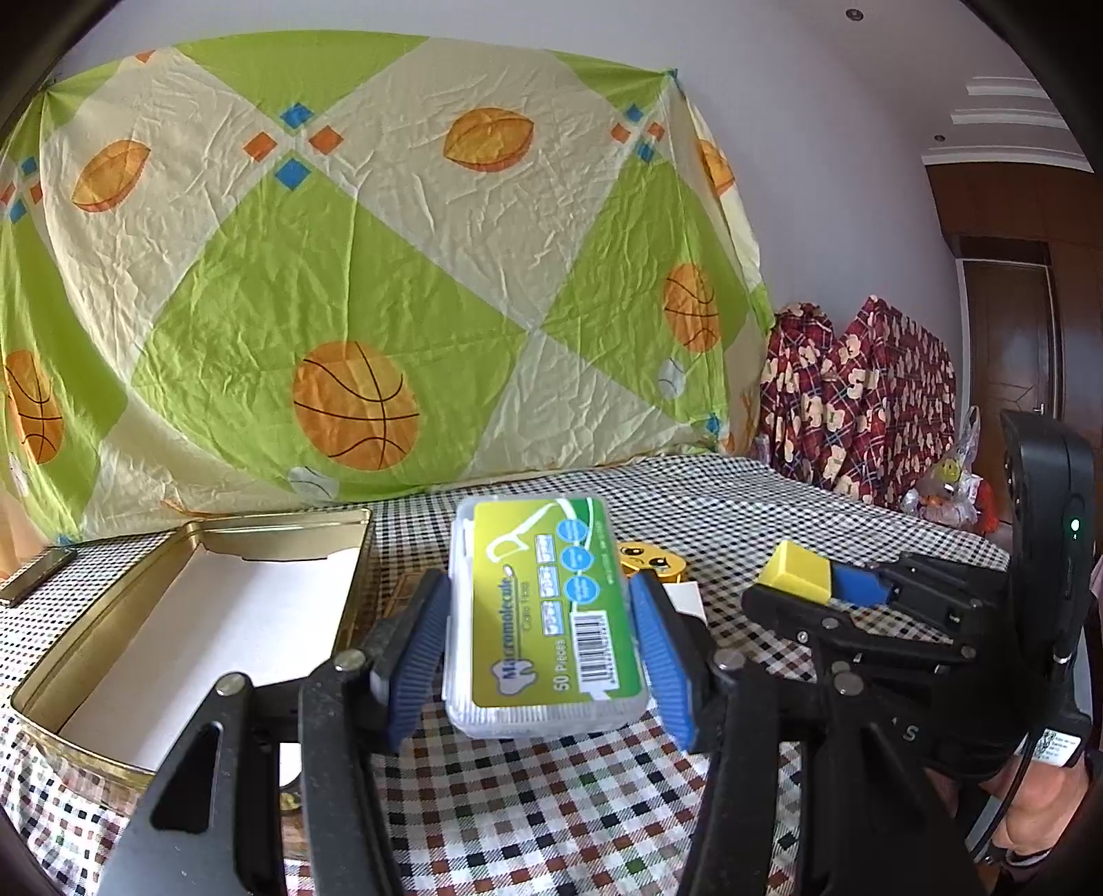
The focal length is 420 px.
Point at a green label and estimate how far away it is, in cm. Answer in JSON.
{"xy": [549, 626], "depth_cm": 10.6}
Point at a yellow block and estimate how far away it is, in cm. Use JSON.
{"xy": [794, 571], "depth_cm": 15.6}
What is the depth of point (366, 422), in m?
0.47
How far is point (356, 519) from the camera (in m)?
0.34
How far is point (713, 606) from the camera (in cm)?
27.2
